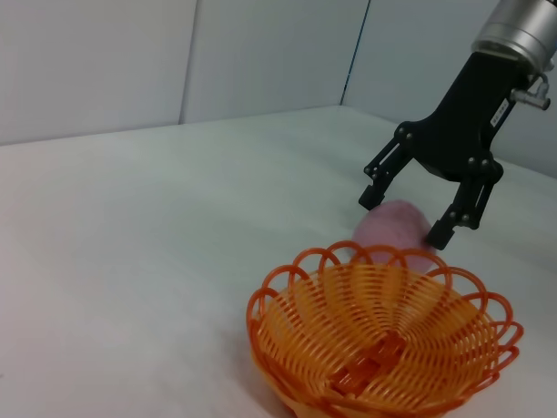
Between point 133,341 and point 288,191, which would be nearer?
point 133,341

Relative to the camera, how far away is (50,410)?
0.784 ft

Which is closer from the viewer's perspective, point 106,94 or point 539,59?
point 539,59

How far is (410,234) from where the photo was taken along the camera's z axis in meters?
0.401

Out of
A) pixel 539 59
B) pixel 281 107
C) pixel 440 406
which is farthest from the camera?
pixel 281 107

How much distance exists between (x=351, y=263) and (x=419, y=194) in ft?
0.910

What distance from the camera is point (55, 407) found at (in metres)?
0.241

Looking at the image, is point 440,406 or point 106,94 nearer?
point 440,406

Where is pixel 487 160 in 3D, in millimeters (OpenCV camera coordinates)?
(141, -33, 381)

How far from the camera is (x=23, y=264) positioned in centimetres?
33.1

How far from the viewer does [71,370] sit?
0.263m

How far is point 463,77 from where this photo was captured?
401mm

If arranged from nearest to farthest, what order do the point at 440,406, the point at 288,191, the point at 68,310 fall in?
the point at 440,406 < the point at 68,310 < the point at 288,191

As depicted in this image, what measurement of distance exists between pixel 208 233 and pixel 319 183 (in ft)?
0.602

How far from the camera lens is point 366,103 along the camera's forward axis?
2.958 feet

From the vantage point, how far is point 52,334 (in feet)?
0.924

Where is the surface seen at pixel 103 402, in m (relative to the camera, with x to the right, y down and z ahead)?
(-0.079, 0.087, 0.250)

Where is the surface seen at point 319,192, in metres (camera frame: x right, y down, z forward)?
(0.041, -0.016, 0.542)

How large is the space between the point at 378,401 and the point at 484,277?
21.0 centimetres

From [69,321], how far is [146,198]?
0.558 feet

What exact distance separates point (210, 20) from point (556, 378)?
48.0 cm

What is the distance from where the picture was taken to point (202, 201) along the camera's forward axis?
1.525 ft

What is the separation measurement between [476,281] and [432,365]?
0.065 m
